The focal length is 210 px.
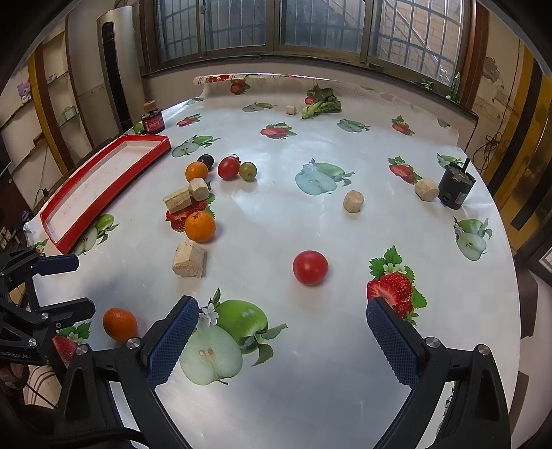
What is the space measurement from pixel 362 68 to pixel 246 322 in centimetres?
136.0

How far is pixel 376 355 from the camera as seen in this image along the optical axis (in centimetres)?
15.6

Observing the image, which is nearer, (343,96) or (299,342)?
(299,342)

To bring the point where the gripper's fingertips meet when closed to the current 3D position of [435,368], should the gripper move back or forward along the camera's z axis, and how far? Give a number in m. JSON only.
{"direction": "back", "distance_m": 0.081}

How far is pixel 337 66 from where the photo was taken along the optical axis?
0.933 meters

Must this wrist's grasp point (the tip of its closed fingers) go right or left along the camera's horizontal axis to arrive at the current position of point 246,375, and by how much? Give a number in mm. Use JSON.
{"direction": "left", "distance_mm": 30}

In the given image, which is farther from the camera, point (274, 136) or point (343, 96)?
point (343, 96)

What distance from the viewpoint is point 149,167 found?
0.332m

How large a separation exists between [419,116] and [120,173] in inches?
30.73

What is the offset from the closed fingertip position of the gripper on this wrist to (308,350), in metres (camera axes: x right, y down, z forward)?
(0.022, 0.059, 0.033)

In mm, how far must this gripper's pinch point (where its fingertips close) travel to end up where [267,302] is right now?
66

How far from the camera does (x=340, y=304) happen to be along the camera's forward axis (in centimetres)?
18.8

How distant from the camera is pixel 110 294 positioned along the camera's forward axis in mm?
180

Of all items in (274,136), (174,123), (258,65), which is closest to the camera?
(274,136)

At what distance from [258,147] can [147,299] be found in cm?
30.4

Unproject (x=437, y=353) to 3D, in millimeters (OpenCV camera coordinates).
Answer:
(59, 44, 55)

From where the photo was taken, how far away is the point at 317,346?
0.165m

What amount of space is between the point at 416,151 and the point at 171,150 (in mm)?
545

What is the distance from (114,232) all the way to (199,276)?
0.166 meters

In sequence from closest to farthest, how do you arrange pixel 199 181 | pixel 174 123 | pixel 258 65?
pixel 199 181 → pixel 174 123 → pixel 258 65

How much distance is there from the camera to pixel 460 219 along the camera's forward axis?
26.4cm

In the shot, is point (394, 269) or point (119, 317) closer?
point (119, 317)

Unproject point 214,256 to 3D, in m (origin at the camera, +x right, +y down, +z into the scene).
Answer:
(-0.071, 0.020, 0.218)

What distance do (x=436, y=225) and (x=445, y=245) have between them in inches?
1.44

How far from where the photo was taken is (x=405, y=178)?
32.2cm

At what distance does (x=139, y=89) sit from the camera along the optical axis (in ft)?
4.225

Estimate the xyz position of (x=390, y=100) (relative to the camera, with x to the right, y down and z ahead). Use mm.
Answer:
(317, -399, 462)
